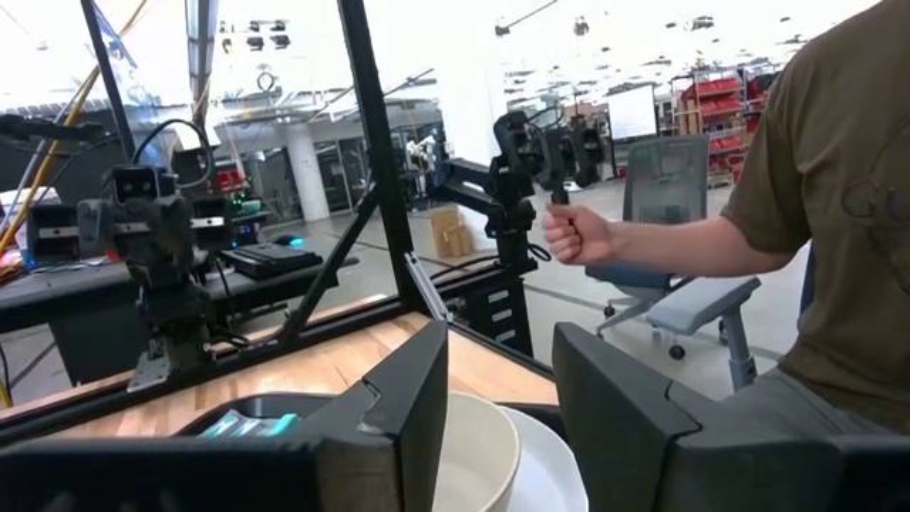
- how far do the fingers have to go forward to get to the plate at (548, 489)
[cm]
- roughly 16.9 centimetres
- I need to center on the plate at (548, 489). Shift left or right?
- right
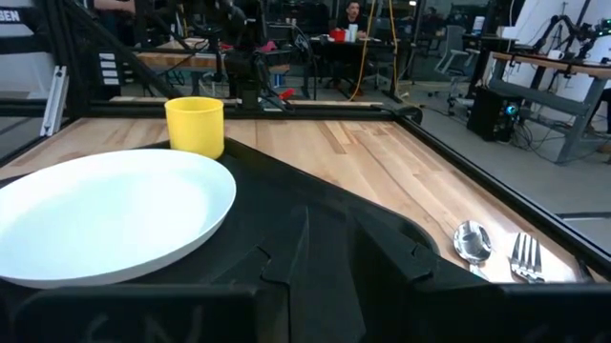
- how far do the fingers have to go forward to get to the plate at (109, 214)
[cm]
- roughly 22.5 centimetres
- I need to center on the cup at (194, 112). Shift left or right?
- left
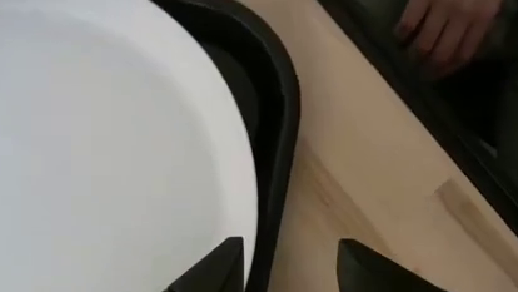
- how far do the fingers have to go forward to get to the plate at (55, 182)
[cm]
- roughly 13.8 centimetres
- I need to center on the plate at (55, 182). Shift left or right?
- left
